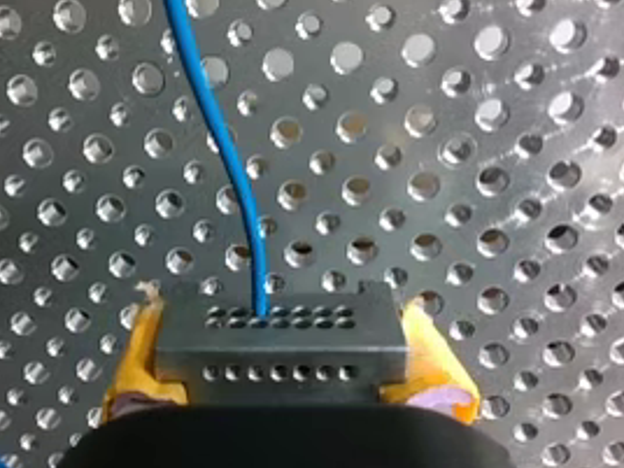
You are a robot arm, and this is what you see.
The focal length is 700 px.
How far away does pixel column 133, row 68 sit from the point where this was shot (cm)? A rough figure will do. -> 21 cm.
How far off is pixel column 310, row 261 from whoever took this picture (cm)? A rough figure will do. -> 23 cm.
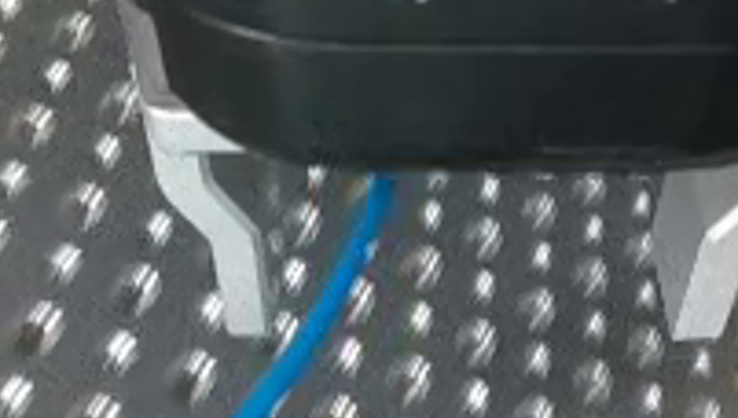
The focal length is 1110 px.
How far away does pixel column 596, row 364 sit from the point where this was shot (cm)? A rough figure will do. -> 24 cm.
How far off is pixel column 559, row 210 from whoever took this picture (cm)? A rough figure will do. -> 27 cm.
